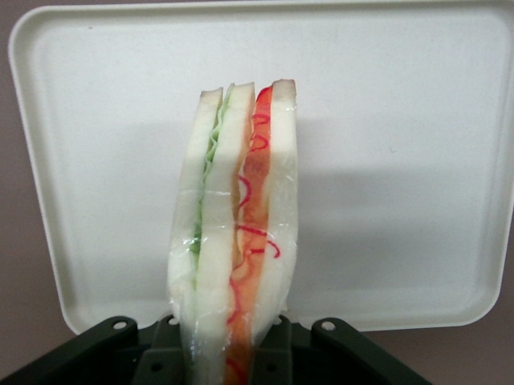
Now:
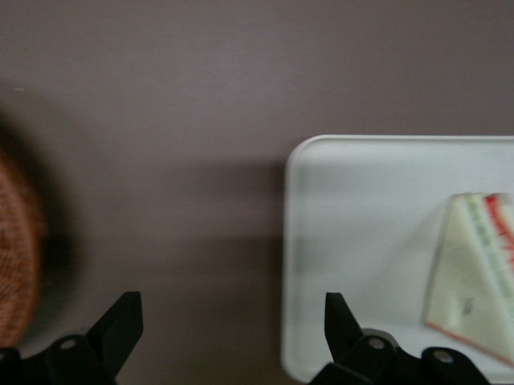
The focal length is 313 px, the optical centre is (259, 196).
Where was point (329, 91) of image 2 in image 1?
out of view
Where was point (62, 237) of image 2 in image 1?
out of view
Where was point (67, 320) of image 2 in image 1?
out of view
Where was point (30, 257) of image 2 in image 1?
out of view
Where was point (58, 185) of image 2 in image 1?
out of view
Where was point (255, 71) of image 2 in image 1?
out of view
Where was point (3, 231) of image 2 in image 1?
out of view
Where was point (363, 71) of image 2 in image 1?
out of view
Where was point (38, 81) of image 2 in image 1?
out of view
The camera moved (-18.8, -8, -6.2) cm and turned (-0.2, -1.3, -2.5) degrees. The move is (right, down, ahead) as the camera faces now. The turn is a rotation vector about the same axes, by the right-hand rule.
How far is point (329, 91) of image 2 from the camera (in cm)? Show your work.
Match in image 1: out of view, so can't triangulate
Depth by eye ≈ 27.9 cm
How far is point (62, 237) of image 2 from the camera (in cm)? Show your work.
Match in image 1: out of view, so can't triangulate
Depth by eye ≈ 30.6 cm
